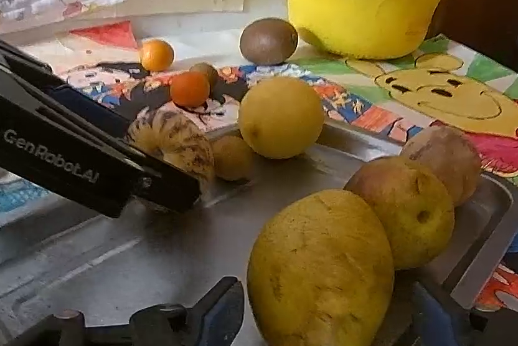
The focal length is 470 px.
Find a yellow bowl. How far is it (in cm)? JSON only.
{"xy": [355, 17], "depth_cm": 47.2}
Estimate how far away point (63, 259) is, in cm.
20.0
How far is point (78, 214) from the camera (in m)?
0.225
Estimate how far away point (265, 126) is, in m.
0.286
